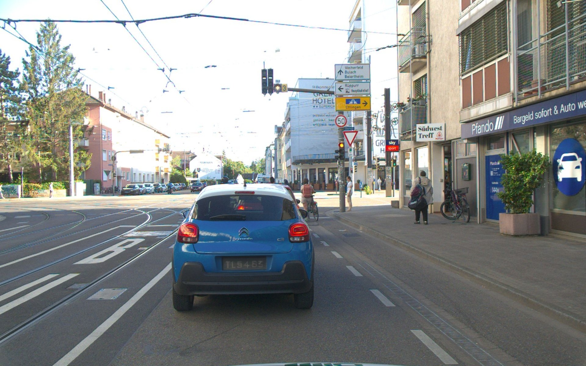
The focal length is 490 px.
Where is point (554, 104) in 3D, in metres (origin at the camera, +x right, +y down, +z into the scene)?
(5.41, -1.52, 10.38)

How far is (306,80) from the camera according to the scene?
243 feet

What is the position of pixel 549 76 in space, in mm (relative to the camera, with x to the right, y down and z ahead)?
(5855, -2296, 11446)

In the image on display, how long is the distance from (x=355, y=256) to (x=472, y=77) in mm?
6785

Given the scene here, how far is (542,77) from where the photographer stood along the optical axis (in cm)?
1059

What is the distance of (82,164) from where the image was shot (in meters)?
67.1

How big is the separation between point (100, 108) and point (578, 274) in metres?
70.0

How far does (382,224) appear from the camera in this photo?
15667 millimetres

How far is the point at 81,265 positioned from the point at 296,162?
2504 inches

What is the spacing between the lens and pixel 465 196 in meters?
15.3

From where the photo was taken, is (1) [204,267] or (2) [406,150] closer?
(1) [204,267]

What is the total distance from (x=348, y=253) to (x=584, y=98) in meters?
5.52

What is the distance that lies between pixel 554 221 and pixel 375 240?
4168 millimetres

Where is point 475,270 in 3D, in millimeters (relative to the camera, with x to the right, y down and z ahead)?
(2814, 1373, 7797)

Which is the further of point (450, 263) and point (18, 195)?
point (18, 195)

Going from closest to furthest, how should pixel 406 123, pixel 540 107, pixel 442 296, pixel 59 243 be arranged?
pixel 442 296 → pixel 540 107 → pixel 59 243 → pixel 406 123

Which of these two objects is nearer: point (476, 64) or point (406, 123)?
point (476, 64)

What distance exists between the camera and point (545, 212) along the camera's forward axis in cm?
1161

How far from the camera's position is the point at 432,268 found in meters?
8.73

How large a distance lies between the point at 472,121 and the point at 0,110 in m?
60.0

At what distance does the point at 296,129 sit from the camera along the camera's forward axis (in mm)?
74168

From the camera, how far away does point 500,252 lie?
30.0 feet

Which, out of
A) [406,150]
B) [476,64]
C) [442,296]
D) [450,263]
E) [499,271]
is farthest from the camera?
[406,150]
